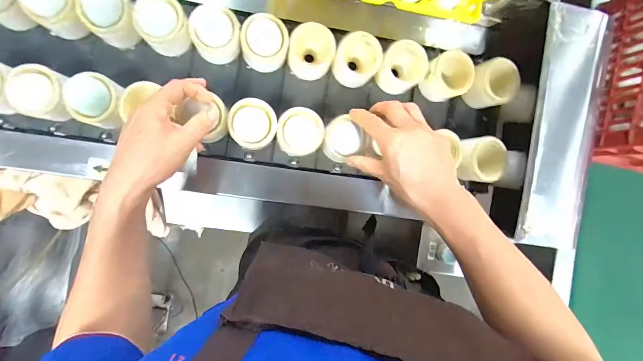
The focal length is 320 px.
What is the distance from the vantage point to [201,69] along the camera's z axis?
44.3cm

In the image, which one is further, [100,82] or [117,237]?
[100,82]

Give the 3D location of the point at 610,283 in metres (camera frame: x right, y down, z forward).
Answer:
(0.726, 0.260, 0.810)

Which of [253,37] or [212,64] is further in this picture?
[212,64]

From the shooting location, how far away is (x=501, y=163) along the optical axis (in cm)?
44.1

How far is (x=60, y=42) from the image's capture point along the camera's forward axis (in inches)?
17.13

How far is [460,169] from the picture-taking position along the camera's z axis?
17.44 inches

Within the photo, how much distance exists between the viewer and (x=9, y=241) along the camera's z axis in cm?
116.0

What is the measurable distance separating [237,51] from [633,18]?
65.9 cm

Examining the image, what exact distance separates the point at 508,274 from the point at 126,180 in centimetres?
37.7

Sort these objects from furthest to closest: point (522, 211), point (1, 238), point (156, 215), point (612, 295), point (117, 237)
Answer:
point (1, 238) > point (612, 295) > point (156, 215) > point (522, 211) > point (117, 237)

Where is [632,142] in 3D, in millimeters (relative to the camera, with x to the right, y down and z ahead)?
(493, -60, 511)

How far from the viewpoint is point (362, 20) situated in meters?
0.504

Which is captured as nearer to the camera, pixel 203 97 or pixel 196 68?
pixel 203 97

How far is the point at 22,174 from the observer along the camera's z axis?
1.927ft

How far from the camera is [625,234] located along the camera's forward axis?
76.7cm

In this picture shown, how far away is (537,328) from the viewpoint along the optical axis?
0.967ft

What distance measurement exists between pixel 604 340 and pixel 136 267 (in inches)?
43.19

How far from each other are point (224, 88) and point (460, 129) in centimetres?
35.3

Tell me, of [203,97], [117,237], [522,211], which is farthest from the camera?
[522,211]

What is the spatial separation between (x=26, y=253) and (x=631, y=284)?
186.5 cm

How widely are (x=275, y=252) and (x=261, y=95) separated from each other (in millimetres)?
245

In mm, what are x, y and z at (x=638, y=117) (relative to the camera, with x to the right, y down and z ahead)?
(501, -100, 509)
